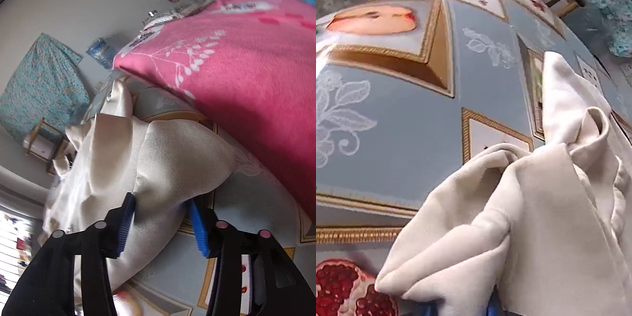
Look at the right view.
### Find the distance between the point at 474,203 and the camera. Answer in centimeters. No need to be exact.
13

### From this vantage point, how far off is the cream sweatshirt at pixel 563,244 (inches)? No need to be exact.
6

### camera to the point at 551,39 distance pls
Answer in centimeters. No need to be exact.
34

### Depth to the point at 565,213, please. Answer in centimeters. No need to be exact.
15

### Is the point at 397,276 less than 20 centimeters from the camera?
yes

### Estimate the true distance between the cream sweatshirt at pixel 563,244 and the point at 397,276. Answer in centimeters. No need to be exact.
9

